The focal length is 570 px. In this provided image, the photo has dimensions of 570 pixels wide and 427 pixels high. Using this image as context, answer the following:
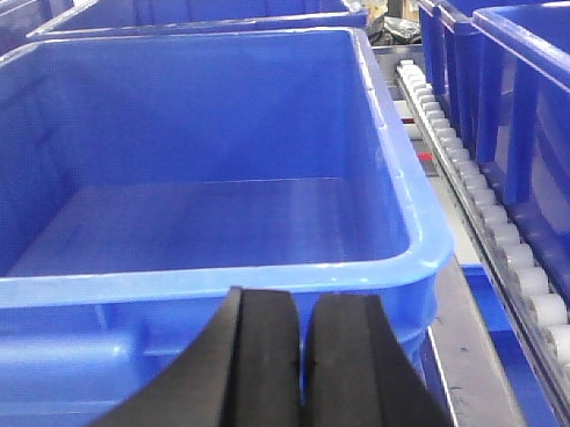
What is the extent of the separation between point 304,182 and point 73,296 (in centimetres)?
43.3

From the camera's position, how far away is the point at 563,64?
15.29 inches

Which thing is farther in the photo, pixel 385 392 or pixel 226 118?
pixel 226 118

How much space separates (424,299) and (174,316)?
8.4 cm

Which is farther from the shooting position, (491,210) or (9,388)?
(491,210)

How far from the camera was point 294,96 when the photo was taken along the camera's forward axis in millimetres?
573

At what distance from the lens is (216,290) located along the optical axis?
18.5 cm

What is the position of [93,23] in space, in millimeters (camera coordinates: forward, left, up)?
(769, 255, 254)

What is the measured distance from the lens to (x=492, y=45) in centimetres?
53.5

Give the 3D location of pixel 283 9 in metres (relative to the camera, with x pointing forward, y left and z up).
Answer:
(1.036, 0.002, 0.369)

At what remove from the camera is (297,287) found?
0.18 metres

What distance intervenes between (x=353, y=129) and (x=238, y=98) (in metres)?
0.14

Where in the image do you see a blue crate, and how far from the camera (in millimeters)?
(177,231), 539 millimeters

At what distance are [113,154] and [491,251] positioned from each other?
1.276 feet

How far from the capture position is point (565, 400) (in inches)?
14.46

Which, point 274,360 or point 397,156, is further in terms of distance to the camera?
point 397,156

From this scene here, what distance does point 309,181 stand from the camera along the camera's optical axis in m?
0.61

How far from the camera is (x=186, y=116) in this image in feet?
1.92
